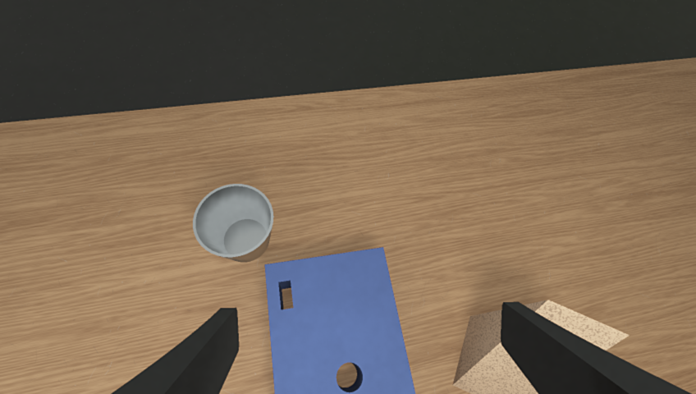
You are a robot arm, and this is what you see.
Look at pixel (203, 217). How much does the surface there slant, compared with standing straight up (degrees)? About 10°
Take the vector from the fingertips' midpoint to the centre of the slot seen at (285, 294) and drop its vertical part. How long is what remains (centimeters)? About 7.3 cm
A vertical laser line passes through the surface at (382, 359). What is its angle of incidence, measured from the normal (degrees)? About 0°
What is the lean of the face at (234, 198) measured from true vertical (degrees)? About 10°
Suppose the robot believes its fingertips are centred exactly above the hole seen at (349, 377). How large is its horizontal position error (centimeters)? About 4.1 cm
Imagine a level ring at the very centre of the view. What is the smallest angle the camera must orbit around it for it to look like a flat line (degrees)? About 65°
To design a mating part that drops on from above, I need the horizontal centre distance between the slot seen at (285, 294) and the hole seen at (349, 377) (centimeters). About 11.3 cm
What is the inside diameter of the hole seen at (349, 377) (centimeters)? About 2.9 cm
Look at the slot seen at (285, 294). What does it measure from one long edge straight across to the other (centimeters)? About 1.4 cm
